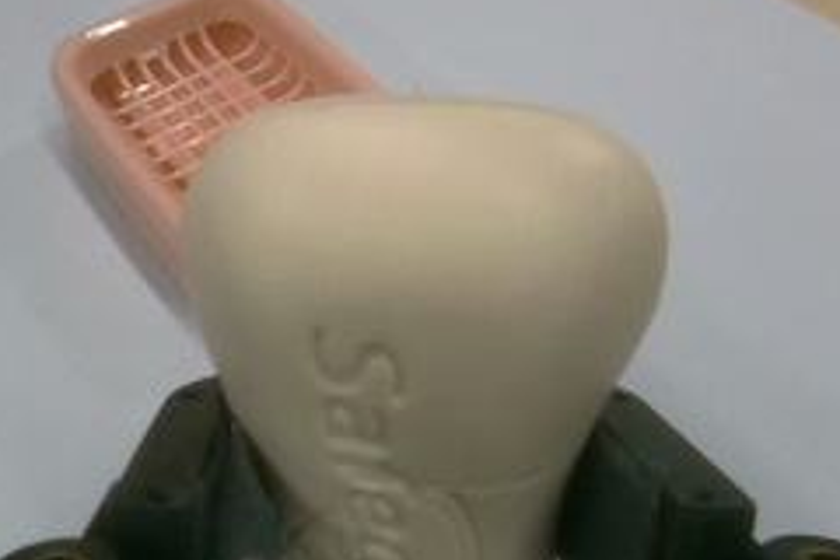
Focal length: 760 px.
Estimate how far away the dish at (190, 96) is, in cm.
27.6
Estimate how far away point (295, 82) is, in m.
0.278
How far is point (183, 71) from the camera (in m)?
0.283
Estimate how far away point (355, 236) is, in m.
0.071
